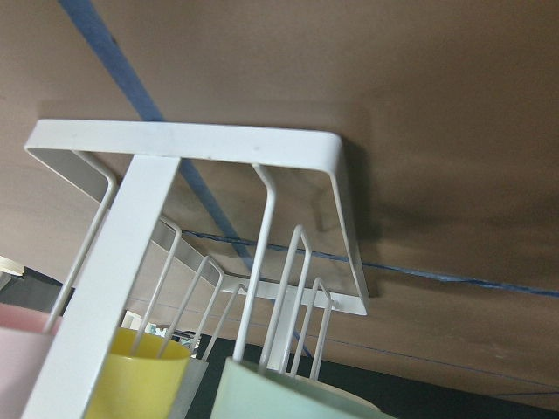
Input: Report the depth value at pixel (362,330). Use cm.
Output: It's 48.1 cm away.
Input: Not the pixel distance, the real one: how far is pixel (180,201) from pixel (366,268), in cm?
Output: My estimate is 12.4 cm.
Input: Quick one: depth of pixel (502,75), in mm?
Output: Somewhere near 99 mm.
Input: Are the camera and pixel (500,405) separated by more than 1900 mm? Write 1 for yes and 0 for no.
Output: 0
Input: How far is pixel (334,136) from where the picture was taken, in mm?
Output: Roughly 134 mm from the viewpoint.
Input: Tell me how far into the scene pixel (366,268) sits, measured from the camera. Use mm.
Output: Approximately 261 mm.
